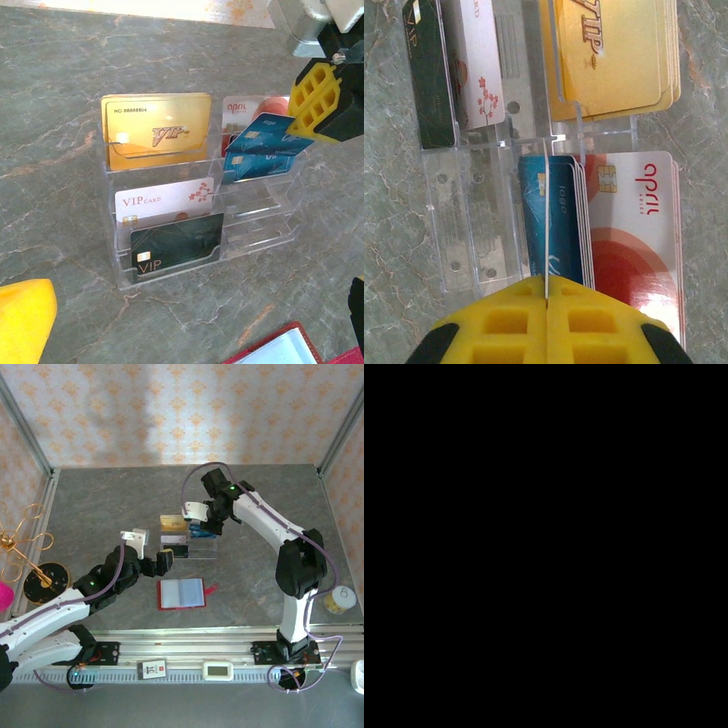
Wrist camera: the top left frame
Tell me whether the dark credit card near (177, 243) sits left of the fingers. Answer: yes
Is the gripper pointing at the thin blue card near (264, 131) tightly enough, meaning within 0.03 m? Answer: no
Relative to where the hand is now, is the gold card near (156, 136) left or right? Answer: Left, no doubt.
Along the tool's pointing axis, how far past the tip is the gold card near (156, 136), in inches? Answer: Still 6.5 in.
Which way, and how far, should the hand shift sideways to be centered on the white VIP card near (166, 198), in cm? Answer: I'd say 2.8 cm to the left.
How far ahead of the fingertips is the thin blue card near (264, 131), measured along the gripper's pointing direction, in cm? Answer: Around 16.7 cm to go.
